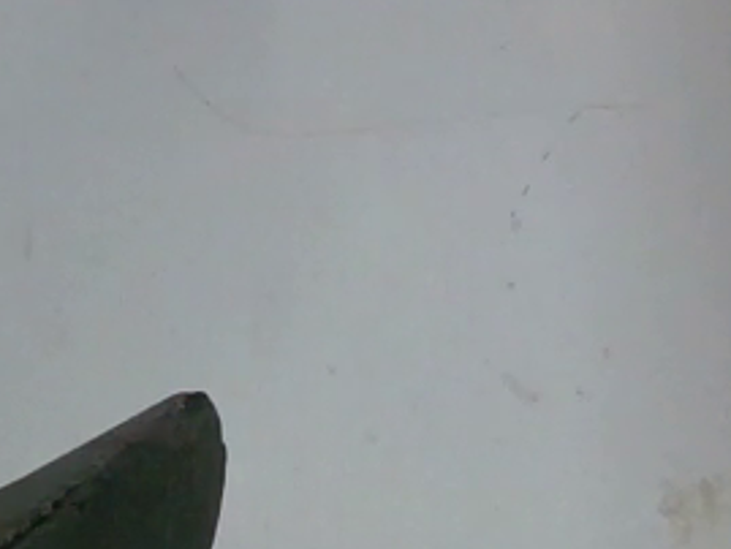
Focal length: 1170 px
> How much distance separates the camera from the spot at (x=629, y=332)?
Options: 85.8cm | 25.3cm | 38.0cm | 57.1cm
38.0cm
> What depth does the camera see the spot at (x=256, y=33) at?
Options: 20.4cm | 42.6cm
42.6cm
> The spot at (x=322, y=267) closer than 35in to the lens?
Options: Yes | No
Yes
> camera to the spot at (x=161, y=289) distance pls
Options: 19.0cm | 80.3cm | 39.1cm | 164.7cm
39.1cm
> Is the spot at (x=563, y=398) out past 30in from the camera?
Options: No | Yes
No
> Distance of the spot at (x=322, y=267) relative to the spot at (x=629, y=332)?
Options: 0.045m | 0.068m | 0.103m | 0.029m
0.103m
